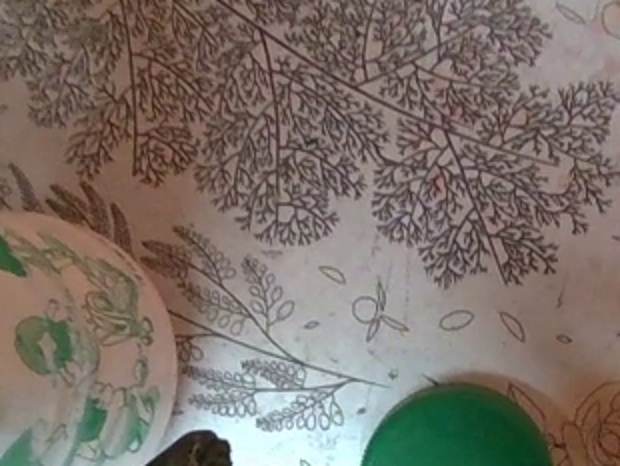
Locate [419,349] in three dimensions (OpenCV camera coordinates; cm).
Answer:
(2.4, 2.5, 16.8)

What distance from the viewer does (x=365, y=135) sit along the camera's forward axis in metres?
0.178

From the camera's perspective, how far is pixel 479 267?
16.8 cm

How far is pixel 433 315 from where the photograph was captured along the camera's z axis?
0.169m

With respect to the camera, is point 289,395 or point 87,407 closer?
point 87,407

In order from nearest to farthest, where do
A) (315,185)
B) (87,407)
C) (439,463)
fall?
(87,407), (439,463), (315,185)

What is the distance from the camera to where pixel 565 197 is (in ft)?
0.545

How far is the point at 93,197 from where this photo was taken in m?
0.189

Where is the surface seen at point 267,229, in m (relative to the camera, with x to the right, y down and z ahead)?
(-0.009, -0.001, 0.179)

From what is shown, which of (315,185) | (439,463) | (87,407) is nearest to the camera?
(87,407)

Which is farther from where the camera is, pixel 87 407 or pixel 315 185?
pixel 315 185

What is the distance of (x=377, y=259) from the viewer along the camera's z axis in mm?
173

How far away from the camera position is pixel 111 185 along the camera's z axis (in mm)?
188

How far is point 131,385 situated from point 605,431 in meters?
0.095

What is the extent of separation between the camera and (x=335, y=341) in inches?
6.79

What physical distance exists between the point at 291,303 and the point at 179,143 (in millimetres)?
46

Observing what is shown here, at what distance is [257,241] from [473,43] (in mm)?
67

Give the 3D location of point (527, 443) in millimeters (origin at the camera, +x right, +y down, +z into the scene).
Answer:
(44, 43, 155)

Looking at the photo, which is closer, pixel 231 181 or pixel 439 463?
pixel 439 463

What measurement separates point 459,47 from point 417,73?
0.038ft

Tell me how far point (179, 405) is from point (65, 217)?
2.02 inches

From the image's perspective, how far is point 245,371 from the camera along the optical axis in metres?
0.176
